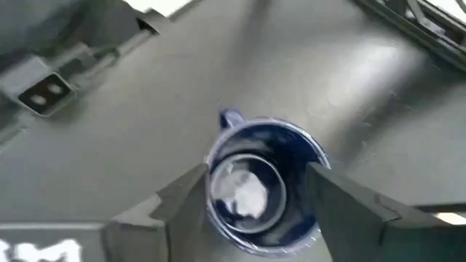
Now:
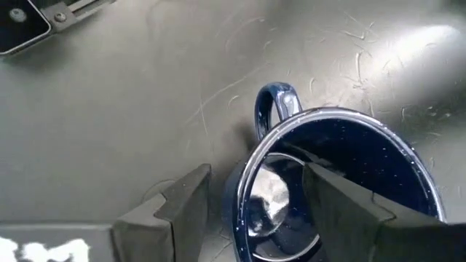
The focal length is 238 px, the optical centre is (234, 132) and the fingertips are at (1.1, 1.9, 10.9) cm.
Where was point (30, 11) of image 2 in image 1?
[62, 85]
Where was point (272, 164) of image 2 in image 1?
[246, 164]
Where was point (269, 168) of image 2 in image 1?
[245, 168]
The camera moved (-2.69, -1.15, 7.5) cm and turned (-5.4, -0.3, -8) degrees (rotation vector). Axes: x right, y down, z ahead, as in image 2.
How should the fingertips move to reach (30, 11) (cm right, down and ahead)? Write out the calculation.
Match in image 1: (62, 85)
Lens distortion: small
With the camera's turn undone = (62, 85) rotated by (5.4, 0.3, 8) degrees = (69, 37)
Parallax in x = 69 - 30 = 39 px
Pixels from centre = 69 - 234 = -165 px
Depth = (focal length * move right - pixels from centre * move ahead) / parallax = (238 * (-2.69) - (-165) * 7.5) / 39 = (-640.22 - (-1237.5)) / 39 = 597.28 / 39 = 15.3 cm
Right of the camera = (x - centre x) * depth / focal length = (30 - 234) * 15.3 / 238 = -13.1 cm
Down from the camera = (y - centre y) * depth / focal length = (11 - 132) * 15.3 / 238 = -7.8 cm
From the fingertips = (right, down, depth) - fingertips = (-13.1, -7.8, 15.3) - (1.1, 1.9, 10.9) = (-14.2, -9.7, 4.4) cm
Would the fingertips close on that exact spot? no
